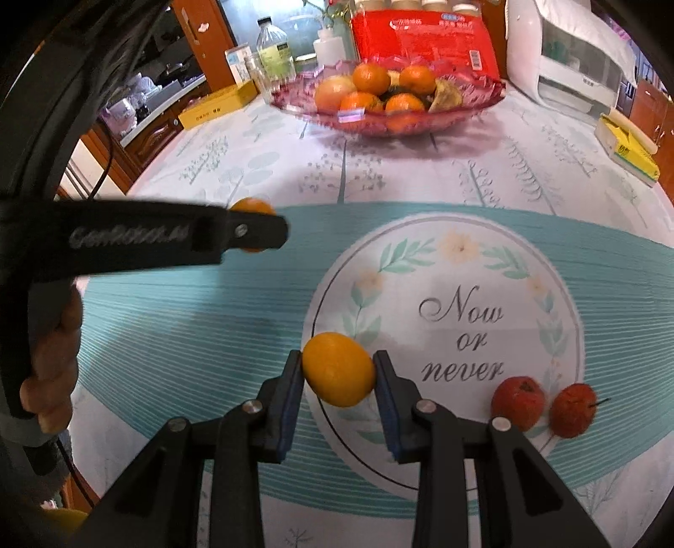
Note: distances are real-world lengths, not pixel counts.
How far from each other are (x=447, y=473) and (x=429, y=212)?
19.1 cm

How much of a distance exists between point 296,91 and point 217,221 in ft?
1.053

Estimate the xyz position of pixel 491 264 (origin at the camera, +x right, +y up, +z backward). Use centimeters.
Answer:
(11.3, 1.9, -16.5)

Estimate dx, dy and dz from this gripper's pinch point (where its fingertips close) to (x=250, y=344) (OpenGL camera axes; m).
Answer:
(-0.063, -0.002, -0.042)

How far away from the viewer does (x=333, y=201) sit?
222 mm

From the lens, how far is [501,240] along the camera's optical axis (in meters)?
0.172

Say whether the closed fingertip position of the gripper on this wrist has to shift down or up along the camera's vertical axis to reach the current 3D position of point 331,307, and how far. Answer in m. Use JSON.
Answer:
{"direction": "up", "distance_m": 0.025}

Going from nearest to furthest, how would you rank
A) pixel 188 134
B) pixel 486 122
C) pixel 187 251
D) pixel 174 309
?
pixel 187 251 < pixel 174 309 < pixel 486 122 < pixel 188 134

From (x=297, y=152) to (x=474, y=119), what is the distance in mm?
250

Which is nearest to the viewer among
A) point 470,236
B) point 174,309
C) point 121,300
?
point 470,236

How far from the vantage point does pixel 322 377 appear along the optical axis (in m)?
0.106

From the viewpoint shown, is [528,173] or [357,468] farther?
[528,173]

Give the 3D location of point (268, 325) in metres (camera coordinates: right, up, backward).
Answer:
(-0.048, -0.025, -0.176)

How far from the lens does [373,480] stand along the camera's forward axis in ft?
0.383

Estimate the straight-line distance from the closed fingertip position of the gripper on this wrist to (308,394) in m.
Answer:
0.038

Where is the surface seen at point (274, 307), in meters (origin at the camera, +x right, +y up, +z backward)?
(-0.045, -0.012, -0.182)

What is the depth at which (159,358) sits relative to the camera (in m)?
0.180

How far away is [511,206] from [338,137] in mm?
214

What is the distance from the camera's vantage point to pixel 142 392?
0.167 m

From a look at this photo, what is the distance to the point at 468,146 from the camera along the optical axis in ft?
0.769

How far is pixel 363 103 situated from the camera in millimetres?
202

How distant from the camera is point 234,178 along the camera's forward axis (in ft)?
0.913

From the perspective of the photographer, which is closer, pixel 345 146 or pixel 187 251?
pixel 187 251

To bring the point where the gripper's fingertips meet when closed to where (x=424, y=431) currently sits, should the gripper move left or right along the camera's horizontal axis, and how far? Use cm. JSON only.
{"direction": "right", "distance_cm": 2.7}

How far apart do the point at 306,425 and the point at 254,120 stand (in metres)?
0.465

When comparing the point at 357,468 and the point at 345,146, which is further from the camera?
the point at 345,146

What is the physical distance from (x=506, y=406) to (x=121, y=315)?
1.156 ft
